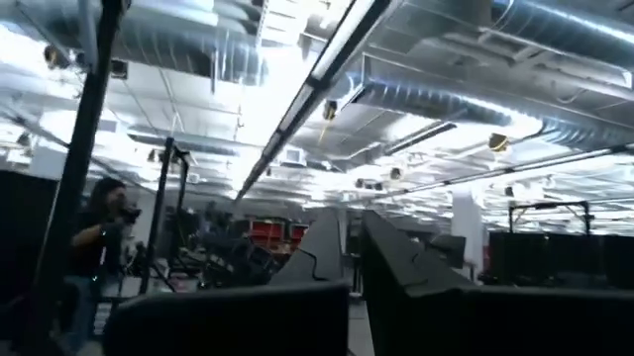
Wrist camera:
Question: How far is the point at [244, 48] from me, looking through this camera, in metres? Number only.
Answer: 2.581

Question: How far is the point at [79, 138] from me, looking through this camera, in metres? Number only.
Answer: 0.673

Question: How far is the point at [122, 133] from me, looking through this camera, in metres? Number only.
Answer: 4.020

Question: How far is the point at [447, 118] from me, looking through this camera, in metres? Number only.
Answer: 3.130

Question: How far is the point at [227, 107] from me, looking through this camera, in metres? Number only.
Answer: 3.638

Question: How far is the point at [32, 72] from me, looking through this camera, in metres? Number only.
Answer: 2.976

